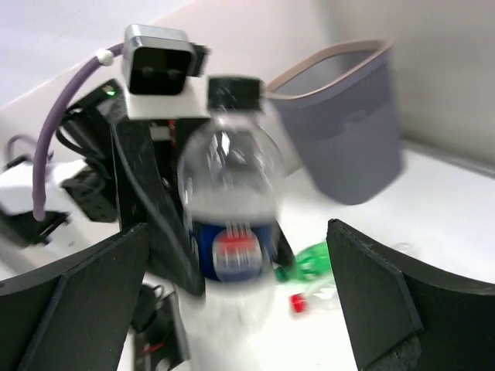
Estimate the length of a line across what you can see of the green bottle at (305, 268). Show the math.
Physical size ≈ 5.8 cm
Edges: (298, 253), (311, 280)
Size in the image = √((311 - 298)² + (280 - 253)²) = 30 px
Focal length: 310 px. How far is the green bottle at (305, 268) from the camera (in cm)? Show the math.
Depth = focal length · physical size / size in the image = 310 · 5.8 / 30 = 59.9 cm
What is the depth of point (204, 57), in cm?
22.6
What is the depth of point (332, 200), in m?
0.770
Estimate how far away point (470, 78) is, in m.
0.589
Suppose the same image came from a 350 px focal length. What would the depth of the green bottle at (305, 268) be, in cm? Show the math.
Depth = focal length · physical size / size in the image = 350 · 5.8 / 30 = 67.7 cm
